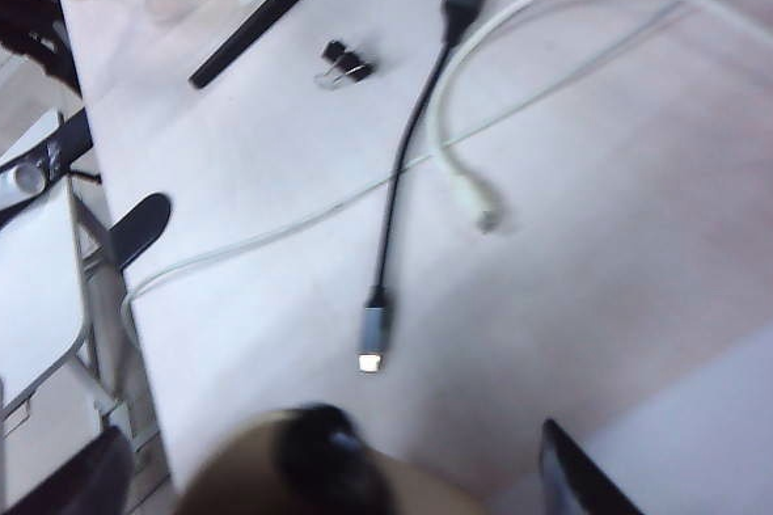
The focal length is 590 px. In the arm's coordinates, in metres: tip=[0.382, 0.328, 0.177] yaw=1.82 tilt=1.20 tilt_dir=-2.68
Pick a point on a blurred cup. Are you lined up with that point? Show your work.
Blurred cup: pixel (243, 482)
Where the gripper would land if lowered vertically: below the picture
Offset right in the picture ~ -0.065 m
Offset up in the picture ~ 0.003 m
Picture right, in the arm's axes = (cos(yaw), sin(yaw)) = (cos(1.82), sin(1.82)) = (-0.247, 0.969)
Picture up, in the arm's axes = (-sin(yaw), cos(yaw)) = (-0.969, -0.247)
Move = offset right * picture right + offset up * picture up = -0.065 * (-0.247, 0.969) + 0.003 * (-0.969, -0.247) = (0.013, -0.064) m
New position = tip + move = (0.382, 0.328) + (0.013, -0.064) = (0.395, 0.264) m
Length of the move = sqrt(0.013**2 + (-0.064)**2) = 0.065 m
Lined up (within 0.02 m)? 0.065 >= 0.02, so no
